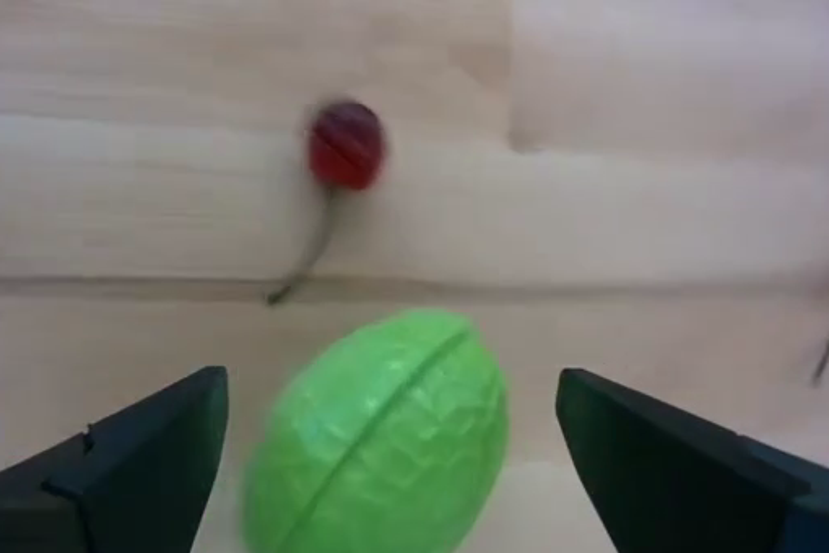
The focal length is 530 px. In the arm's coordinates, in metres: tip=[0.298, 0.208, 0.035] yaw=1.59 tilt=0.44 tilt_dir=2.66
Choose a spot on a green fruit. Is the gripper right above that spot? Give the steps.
Green fruit: at (381, 452)
Where the gripper would land: (396, 389)
Error right in the picture: about -0.005 m
Error up in the picture: about -0.012 m
Picture right, in the arm's axes = (cos(yaw), sin(yaw)) = (cos(1.59), sin(1.59)) = (-0.019, 1.000)
Picture up, in the arm's axes = (-sin(yaw), cos(yaw)) = (-1.000, -0.019)
Move = error right * picture right + error up * picture up = -0.005 * (-0.019, 1.000) + (-0.012) * (-1.000, -0.019) = (0.012, -0.005) m
Target = tip + move = (0.298, 0.208) + (0.012, -0.005) = (0.310, 0.203) m
Distance to move = sqrt(0.012^2 + (-0.005)^2) = 0.013 m
Lined up (within 0.02 m)? 0.013 < 0.02, so yes
